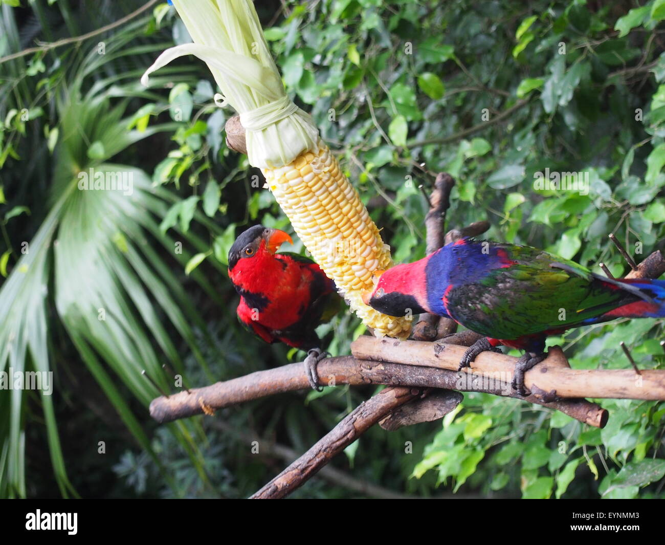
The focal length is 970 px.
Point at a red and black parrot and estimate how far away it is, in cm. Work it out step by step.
Position in the image: (282, 292)
Edges: (243, 232), (316, 387)
Size in pixels = √((316 − 243)² + (387 − 232)²) = 171 px
Physical size ≈ 13.0 cm
Depth = focal length × physical size / size in pixels = 970 × 13.0 / 171 = 73.7 cm
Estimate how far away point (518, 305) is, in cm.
60.6
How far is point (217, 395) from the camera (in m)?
0.724
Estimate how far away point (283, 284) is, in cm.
72.2
